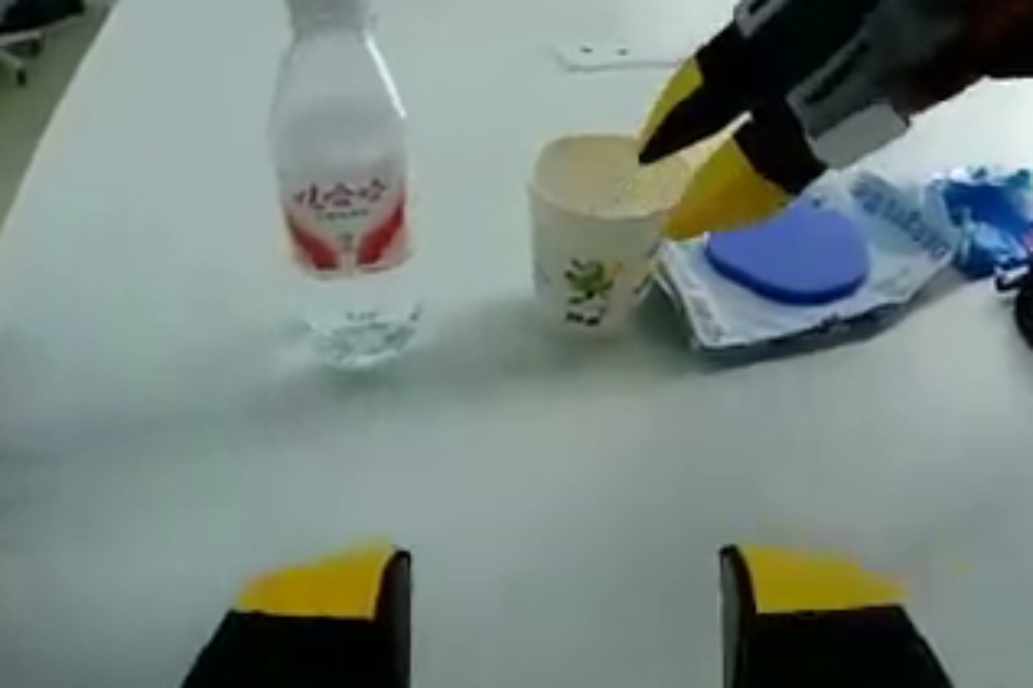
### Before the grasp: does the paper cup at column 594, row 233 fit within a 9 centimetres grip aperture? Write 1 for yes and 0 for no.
1

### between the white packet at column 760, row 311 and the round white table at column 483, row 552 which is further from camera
the white packet

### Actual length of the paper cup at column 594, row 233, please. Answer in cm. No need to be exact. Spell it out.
nine centimetres

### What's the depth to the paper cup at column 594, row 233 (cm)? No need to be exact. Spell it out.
twenty-eight centimetres

